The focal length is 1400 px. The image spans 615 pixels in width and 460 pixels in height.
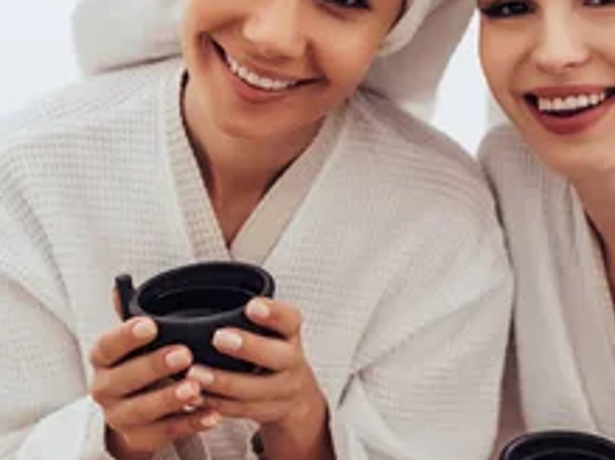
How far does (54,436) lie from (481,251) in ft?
1.42

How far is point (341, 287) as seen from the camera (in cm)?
137

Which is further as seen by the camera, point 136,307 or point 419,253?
point 419,253

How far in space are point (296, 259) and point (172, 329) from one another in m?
0.31

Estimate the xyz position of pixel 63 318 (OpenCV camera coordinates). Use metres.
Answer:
(-0.23, 0.08, 1.39)

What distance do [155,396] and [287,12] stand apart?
338mm

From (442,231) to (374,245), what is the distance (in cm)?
7

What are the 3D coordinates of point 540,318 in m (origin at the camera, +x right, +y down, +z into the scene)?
(0.23, 0.09, 1.38)

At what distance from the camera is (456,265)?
1358mm

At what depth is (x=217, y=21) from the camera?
1235 mm

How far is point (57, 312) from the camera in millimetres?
1390

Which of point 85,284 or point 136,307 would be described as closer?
point 136,307

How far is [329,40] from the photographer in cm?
122

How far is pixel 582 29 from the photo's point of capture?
46.0 inches

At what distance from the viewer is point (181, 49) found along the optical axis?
1.42 m

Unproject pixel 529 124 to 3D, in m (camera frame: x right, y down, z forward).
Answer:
(0.19, -0.09, 1.22)

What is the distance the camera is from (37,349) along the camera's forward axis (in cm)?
139

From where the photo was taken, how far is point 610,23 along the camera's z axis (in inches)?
45.9

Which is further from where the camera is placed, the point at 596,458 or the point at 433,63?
the point at 433,63

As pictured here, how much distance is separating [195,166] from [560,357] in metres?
0.40

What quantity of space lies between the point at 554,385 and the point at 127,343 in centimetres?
48
